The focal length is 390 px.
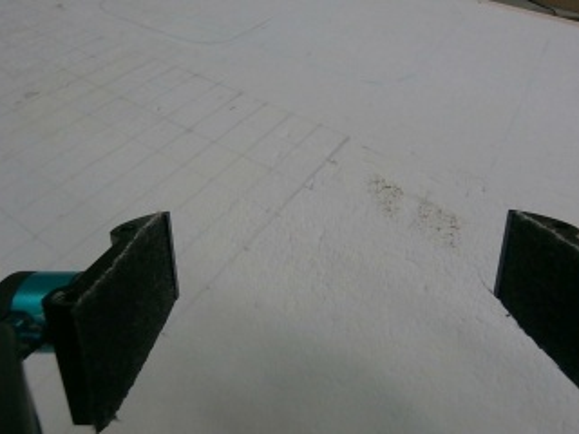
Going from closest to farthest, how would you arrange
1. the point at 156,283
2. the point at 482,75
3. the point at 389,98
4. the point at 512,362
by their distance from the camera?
1. the point at 156,283
2. the point at 512,362
3. the point at 389,98
4. the point at 482,75

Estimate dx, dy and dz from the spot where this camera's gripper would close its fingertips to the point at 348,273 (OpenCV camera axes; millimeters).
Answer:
(14, 17, 50)

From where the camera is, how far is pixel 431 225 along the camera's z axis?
0.593ft

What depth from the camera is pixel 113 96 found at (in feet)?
0.810

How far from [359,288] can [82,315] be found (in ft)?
0.376

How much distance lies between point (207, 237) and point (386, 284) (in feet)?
0.259

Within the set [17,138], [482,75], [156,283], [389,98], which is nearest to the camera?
[156,283]

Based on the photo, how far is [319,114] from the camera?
237 mm

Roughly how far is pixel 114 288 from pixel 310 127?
17.6 centimetres

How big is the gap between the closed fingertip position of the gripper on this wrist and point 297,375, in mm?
53

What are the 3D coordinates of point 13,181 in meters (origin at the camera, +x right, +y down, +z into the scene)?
(-0.137, -0.018, 0.195)

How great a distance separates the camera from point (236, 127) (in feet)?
0.746

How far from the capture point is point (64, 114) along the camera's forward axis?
0.233 meters

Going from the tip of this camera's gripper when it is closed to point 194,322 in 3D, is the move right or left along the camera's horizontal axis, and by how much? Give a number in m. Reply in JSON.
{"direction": "left", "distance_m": 0.046}

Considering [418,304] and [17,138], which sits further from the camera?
[17,138]

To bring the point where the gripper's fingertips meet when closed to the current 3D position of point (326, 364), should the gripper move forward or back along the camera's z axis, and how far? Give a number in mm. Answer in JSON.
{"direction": "forward", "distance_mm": 25}

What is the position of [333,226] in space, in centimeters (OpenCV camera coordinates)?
(2.0, 0.4, 17.9)

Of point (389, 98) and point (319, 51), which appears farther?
point (319, 51)

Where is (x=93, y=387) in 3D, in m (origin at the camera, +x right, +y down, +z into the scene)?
(-0.032, 0.028, 0.063)

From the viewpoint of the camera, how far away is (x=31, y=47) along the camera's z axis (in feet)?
0.945

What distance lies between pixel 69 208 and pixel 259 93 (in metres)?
0.132

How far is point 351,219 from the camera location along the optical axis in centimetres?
18.2

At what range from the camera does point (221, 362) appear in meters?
0.137

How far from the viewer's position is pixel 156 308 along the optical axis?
88mm

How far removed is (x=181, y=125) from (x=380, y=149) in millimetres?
114

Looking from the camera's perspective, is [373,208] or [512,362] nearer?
[512,362]

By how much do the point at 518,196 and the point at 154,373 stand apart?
0.183 meters
